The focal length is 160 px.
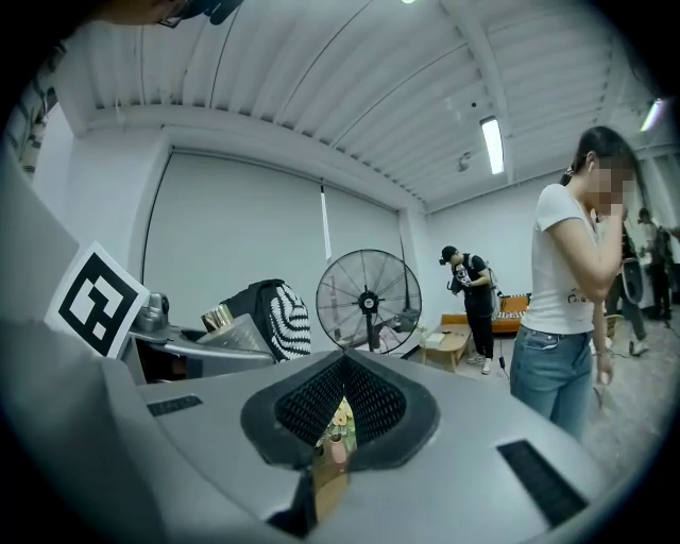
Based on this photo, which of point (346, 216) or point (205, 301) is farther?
point (346, 216)

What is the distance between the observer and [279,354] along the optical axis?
0.693 meters

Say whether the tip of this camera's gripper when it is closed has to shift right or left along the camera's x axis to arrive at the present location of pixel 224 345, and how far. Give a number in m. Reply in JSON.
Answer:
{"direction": "left", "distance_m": 0.100}

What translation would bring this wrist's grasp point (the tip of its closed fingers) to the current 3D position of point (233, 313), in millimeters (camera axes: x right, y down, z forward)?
(-524, 158, 585)

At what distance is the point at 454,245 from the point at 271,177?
3.398 metres

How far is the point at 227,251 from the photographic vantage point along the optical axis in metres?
1.167

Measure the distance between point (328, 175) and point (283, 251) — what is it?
114.4cm

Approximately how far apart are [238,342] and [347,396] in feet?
0.359

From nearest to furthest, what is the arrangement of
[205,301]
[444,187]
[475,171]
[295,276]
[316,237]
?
[205,301] < [295,276] < [316,237] < [475,171] < [444,187]

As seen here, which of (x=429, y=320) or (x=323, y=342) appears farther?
(x=429, y=320)

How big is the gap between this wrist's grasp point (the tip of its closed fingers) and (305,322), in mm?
794

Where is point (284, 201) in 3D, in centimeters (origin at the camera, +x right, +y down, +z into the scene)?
(-59.2, -73.0, 154.6)

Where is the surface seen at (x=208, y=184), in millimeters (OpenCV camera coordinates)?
(-1190, -783, 1097)

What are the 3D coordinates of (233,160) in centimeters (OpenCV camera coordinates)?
(-108.0, -110.7, 124.2)

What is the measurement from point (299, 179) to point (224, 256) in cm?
119.8

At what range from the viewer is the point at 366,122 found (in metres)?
1.367

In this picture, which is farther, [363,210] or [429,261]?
[429,261]

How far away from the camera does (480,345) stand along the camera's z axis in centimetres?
152.1

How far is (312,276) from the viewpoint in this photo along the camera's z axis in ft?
5.321

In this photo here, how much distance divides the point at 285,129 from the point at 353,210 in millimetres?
1315

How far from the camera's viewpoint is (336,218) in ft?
6.371

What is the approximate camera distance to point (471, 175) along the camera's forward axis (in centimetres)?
218.1

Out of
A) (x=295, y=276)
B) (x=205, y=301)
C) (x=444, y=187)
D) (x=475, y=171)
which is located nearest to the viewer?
(x=205, y=301)

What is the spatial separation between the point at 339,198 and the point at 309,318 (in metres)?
1.557

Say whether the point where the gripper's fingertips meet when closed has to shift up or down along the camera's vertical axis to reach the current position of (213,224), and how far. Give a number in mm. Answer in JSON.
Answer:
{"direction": "up", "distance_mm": 442}

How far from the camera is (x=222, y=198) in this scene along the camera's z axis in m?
1.170

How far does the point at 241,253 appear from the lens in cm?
123.5
